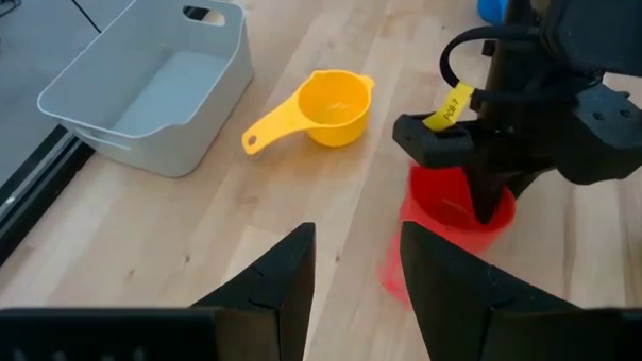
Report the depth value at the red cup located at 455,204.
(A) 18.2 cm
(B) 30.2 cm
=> (B) 30.2 cm
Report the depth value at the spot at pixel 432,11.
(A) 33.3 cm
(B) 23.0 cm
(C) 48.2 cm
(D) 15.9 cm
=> (C) 48.2 cm
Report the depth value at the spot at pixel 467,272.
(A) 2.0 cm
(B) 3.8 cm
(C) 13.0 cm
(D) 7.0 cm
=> (D) 7.0 cm
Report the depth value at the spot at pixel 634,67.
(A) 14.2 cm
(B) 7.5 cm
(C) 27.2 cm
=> (A) 14.2 cm
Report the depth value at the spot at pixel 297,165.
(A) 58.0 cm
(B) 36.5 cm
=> (B) 36.5 cm
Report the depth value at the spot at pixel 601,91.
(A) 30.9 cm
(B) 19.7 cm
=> (B) 19.7 cm
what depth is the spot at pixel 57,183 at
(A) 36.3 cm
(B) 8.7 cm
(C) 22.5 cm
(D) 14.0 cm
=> (A) 36.3 cm
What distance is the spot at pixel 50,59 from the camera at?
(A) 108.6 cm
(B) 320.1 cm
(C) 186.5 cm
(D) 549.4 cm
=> (C) 186.5 cm
